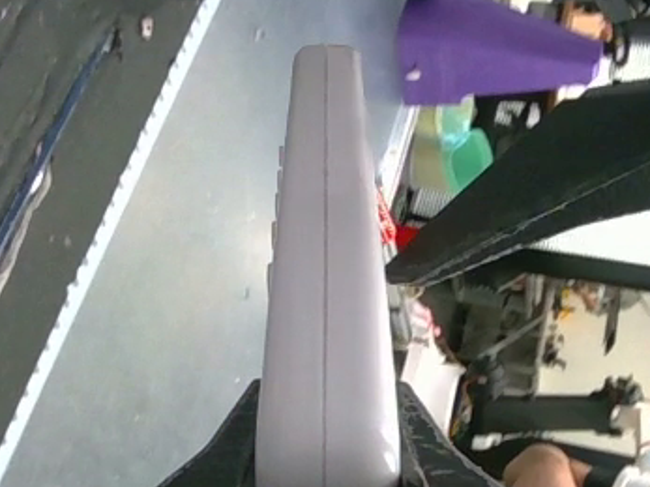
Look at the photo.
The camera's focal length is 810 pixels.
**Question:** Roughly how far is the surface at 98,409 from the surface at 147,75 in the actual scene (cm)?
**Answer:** 16.8 cm

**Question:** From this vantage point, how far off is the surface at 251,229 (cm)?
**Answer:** 56.3 cm

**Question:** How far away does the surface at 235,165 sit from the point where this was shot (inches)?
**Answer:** 20.5 in

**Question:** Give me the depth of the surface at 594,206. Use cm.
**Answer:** 16.5 cm

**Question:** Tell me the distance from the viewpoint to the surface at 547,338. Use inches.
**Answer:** 174.1 in

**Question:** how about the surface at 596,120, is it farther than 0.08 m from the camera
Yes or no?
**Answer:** yes

